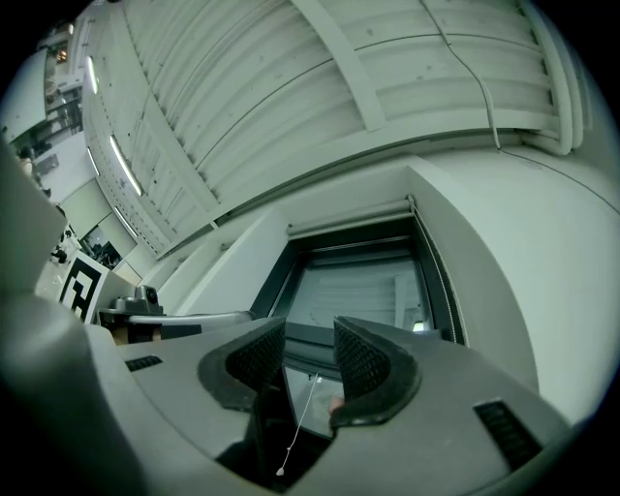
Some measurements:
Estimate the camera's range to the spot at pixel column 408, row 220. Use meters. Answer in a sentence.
Relative to the camera, the spot at pixel column 408, row 220 sits at a depth of 0.661 meters.
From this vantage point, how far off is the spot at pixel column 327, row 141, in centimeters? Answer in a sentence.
The distance from the camera to the spot at pixel column 327, row 141 is 84.4 centimeters.
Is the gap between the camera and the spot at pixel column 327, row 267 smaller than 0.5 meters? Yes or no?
No.
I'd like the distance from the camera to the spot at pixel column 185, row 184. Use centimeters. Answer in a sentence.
Relative to the camera, the spot at pixel column 185, row 184 sits at a depth of 120.5 centimeters.
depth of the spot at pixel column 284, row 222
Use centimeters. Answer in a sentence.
In camera coordinates, the spot at pixel column 284, row 222 has a depth of 96.8 centimeters.
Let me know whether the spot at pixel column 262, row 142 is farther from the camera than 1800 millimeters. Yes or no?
No.
